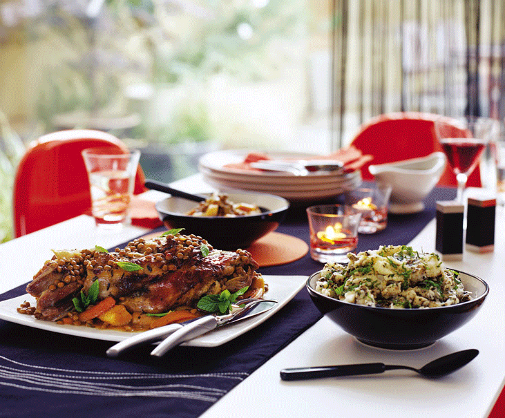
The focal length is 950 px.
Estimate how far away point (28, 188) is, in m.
2.181
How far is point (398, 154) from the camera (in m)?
2.655
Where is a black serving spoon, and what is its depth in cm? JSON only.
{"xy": [380, 367], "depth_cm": 111.4}
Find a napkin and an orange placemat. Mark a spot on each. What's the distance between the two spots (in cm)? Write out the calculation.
Napkin: at (340, 155), depth ≈ 211.1 cm
Orange placemat: at (271, 248), depth ≈ 162.6 cm
Difference across the image ≈ 24.9 cm
Depth difference = 211.1 - 162.6 = 48.5 cm
Straight-line distance = √(difference across the image² + depth difference²) = √(24.9² + 48.5²) = 54.5 cm
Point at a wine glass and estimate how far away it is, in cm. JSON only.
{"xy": [464, 144], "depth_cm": 179.0}
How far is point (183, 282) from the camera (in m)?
1.224
